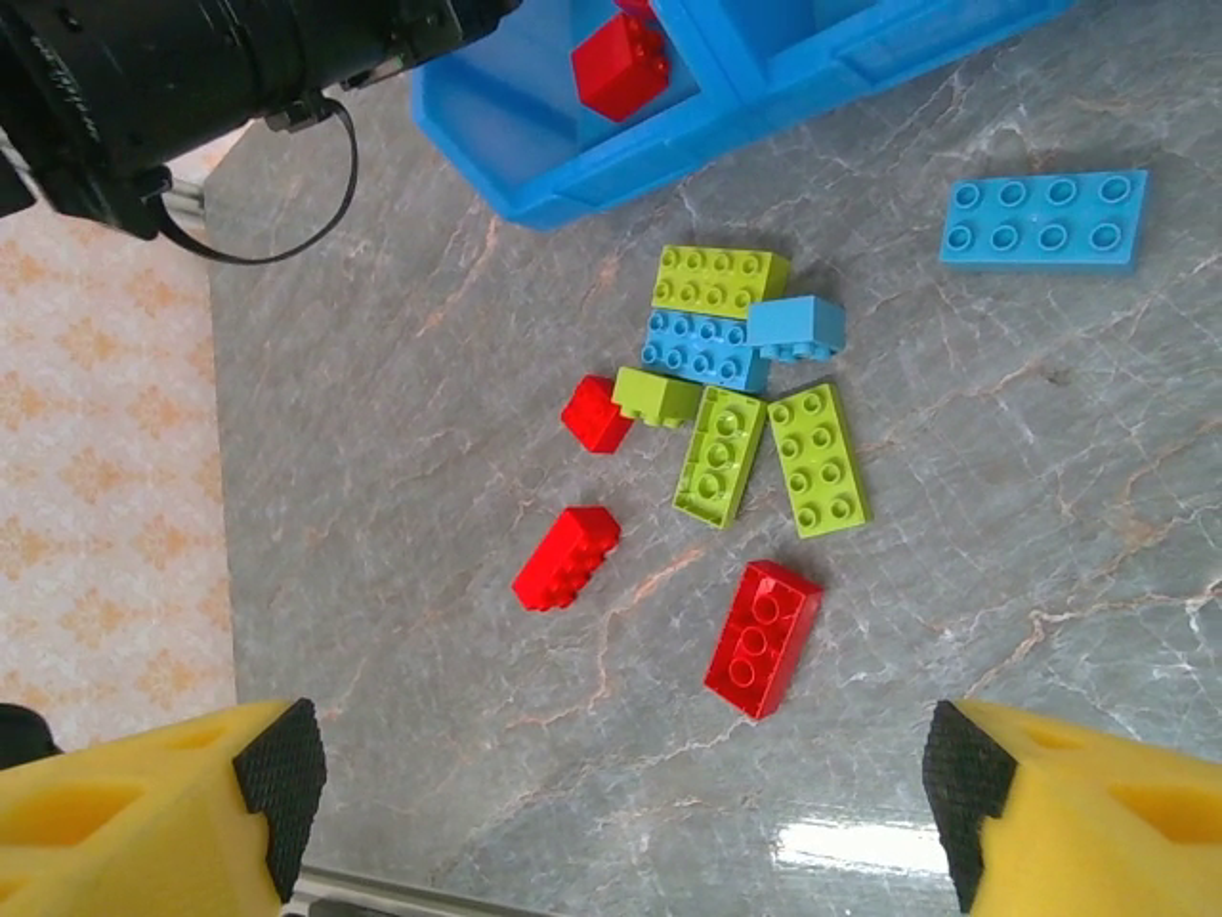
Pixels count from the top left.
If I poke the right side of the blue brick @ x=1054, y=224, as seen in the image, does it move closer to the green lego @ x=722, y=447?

yes

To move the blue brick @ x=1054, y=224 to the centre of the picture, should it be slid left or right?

left

